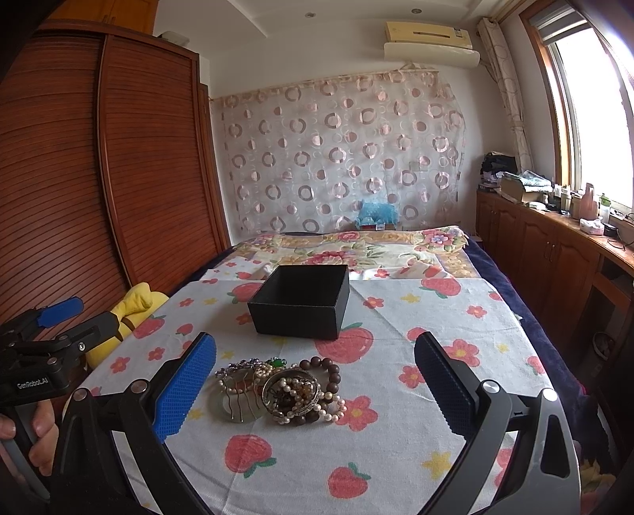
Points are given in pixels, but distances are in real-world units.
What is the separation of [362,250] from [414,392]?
115.7 centimetres

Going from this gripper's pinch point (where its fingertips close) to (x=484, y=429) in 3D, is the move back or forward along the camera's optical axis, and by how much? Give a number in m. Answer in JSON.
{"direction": "back", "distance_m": 0.087}

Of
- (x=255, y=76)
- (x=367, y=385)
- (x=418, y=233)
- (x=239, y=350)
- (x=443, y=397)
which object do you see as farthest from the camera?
(x=255, y=76)

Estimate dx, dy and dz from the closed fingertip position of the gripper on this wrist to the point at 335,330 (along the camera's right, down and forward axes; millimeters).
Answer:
(25, 48, 189)

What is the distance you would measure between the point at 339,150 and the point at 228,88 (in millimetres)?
1334

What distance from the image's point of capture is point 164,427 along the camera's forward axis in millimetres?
55

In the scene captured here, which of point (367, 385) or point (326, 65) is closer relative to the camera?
point (367, 385)

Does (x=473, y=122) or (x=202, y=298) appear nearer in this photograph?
(x=202, y=298)

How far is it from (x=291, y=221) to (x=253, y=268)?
3.940 feet

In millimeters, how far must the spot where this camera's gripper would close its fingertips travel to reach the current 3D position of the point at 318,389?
139

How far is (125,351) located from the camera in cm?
32.3

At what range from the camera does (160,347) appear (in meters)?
0.338

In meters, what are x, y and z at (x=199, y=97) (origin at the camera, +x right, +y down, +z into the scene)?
(-0.720, -1.050, 1.111)

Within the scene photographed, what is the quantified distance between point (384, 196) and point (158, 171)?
71.20 inches

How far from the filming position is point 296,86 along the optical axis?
1.774m

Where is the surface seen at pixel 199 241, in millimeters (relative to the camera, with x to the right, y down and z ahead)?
(-669, -148, 1293)

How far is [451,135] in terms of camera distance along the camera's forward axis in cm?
167.1

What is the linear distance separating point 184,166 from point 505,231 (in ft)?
7.170

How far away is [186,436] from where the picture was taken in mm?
192

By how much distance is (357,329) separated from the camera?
1.127 ft

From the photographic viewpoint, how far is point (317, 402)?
22.4 cm

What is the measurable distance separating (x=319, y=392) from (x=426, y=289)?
278 mm

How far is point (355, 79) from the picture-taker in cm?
165.4

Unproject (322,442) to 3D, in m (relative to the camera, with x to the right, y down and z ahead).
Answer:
(0.006, 0.168, 0.189)

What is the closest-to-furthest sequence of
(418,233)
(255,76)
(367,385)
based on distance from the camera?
(367,385) → (418,233) → (255,76)

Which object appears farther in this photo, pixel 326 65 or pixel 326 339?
pixel 326 65

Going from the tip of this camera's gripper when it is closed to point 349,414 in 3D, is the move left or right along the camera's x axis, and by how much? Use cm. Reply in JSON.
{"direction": "right", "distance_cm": 3.3}
